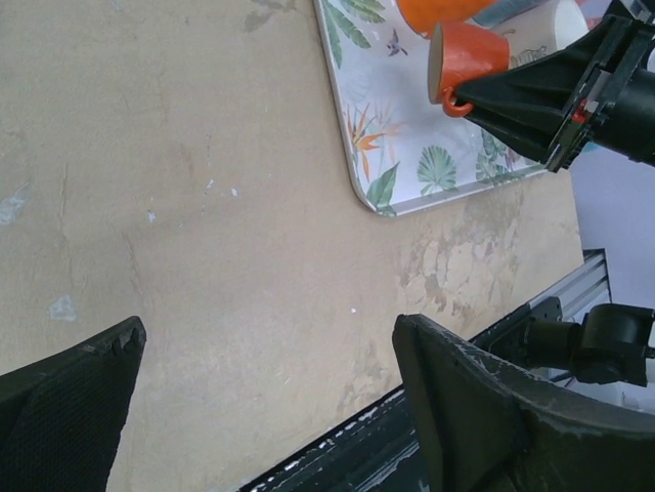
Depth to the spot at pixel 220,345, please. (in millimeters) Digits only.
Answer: 341
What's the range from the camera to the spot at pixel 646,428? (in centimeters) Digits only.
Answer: 5.6
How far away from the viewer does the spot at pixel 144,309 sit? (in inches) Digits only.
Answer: 12.0
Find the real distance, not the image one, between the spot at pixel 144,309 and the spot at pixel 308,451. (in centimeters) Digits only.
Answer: 19.7
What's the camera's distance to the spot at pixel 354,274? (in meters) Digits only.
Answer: 0.434
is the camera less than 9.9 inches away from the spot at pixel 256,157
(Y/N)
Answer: N
